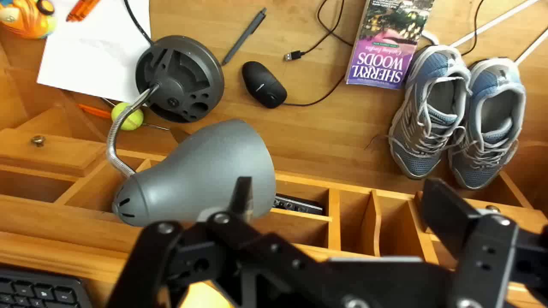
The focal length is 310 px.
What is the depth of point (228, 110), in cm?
68.6
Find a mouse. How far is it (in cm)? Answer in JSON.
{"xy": [264, 84], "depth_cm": 61.7}
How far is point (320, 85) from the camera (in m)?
0.625
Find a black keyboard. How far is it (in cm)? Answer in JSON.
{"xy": [40, 291], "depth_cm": 34.0}
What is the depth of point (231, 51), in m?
0.609
